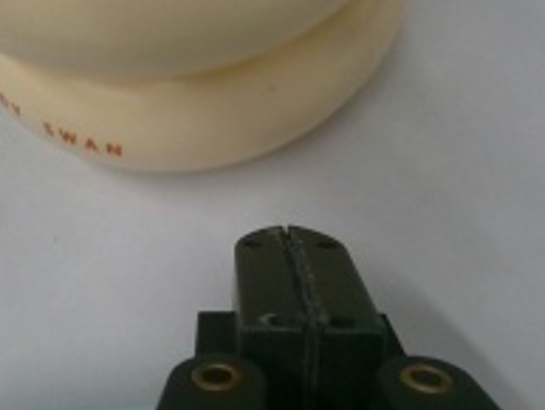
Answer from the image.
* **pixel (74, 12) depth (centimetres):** 8.8
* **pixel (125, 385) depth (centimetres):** 12.1
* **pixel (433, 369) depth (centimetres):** 7.3
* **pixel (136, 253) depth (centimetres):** 13.3
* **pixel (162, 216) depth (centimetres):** 13.7
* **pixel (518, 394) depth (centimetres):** 11.9
